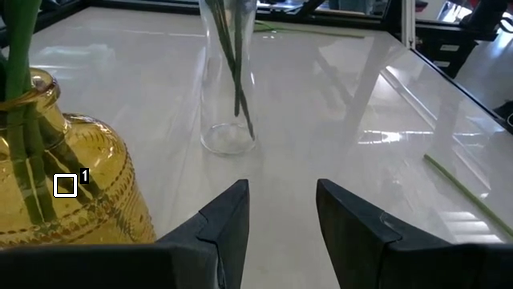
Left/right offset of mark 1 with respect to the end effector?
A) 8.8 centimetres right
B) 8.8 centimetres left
B
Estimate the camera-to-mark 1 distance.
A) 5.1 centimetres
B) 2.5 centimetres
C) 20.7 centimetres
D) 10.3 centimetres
D
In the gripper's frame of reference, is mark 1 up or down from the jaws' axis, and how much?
0.6 centimetres up.
